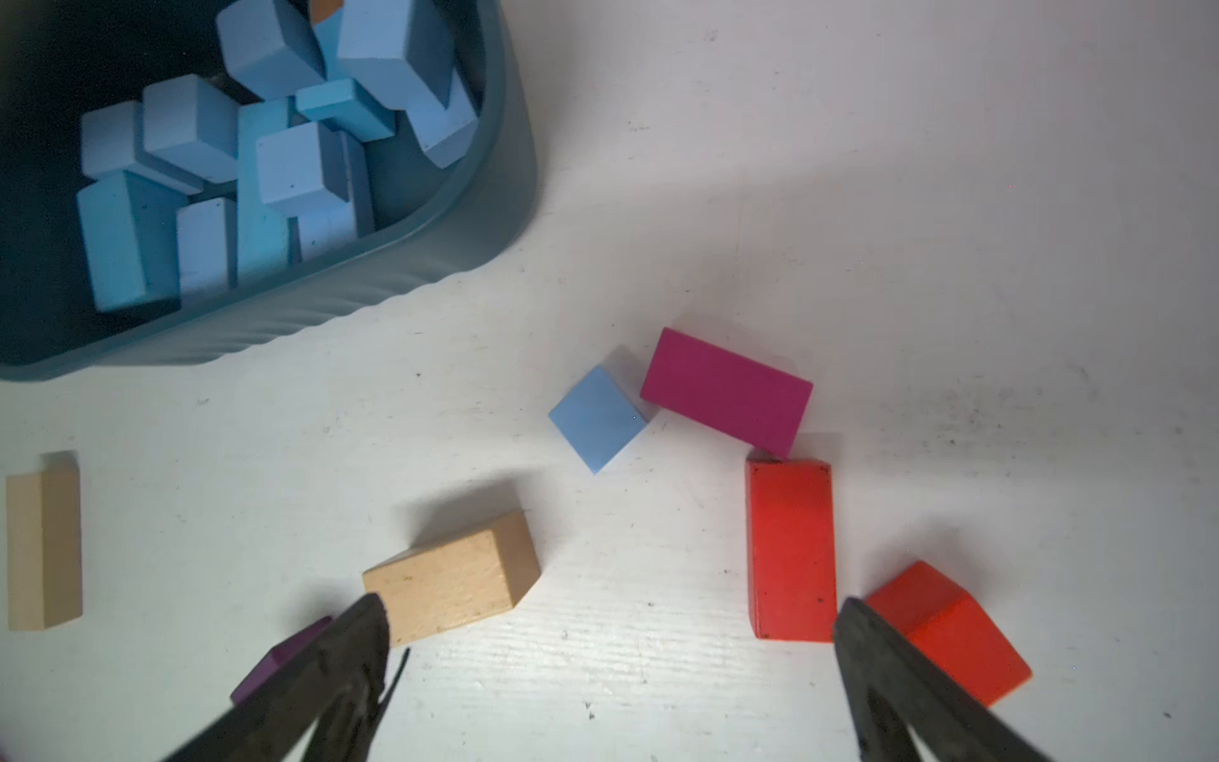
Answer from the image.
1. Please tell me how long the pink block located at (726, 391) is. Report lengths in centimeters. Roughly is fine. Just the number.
6
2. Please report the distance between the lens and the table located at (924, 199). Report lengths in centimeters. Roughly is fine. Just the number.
17
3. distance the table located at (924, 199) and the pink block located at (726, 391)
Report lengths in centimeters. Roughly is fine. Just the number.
11
